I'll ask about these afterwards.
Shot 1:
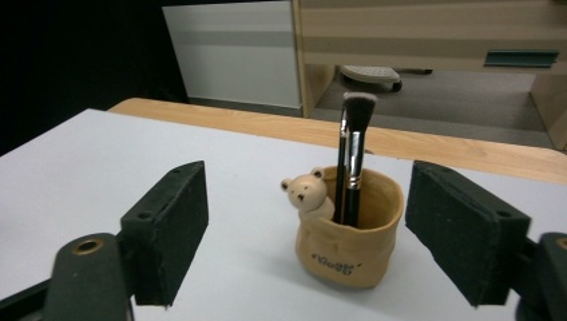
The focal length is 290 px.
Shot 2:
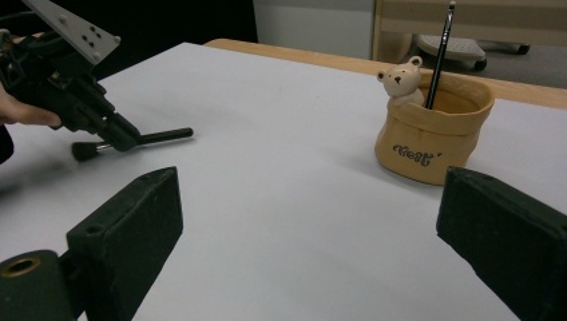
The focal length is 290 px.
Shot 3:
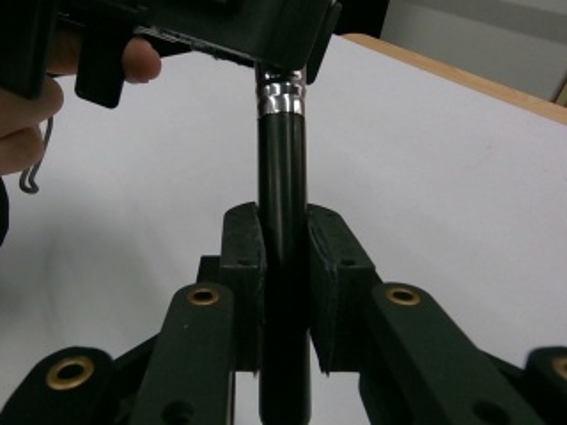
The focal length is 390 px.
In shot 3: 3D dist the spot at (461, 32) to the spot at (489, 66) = 15.8 cm
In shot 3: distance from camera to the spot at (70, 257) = 22.7 cm
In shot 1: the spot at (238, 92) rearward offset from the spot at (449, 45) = 51.2 cm
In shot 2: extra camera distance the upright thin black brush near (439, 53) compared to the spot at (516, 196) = 18.2 cm
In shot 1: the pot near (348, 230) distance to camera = 19.6 cm
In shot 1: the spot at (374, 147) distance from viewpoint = 41.8 cm
